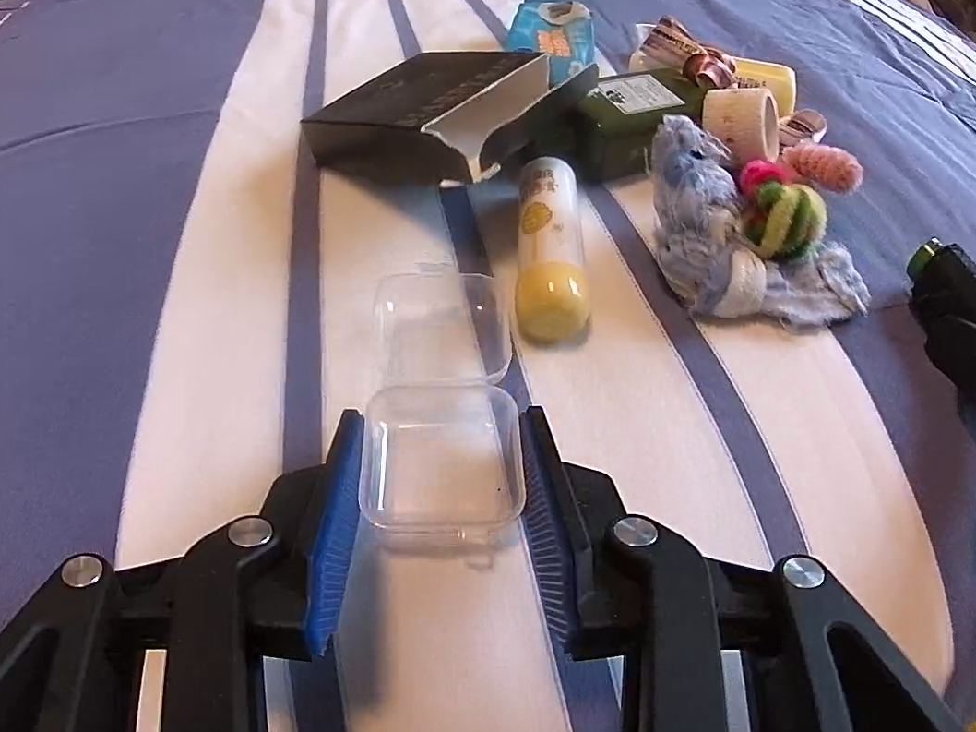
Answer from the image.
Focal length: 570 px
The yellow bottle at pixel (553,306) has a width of 1.8 centimetres.
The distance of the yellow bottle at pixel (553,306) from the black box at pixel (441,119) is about 6.6 centimetres.
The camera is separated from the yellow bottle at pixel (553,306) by 14.6 centimetres.
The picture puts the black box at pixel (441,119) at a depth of 16.6 centimetres.
